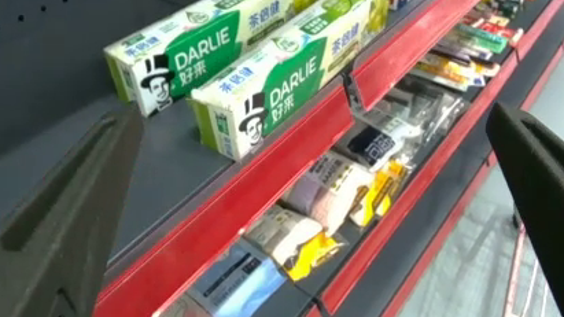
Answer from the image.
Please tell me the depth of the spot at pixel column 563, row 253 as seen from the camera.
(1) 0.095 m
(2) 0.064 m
(1)
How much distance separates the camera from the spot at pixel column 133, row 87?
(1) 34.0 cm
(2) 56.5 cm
(1)
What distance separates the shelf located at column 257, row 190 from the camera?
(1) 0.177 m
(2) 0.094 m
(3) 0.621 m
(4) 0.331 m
(4)
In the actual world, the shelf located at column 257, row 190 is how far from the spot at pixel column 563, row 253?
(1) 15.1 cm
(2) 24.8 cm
(2)
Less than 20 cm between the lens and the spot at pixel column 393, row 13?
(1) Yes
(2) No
(2)
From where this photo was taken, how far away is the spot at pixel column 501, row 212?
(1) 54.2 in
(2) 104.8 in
(1)
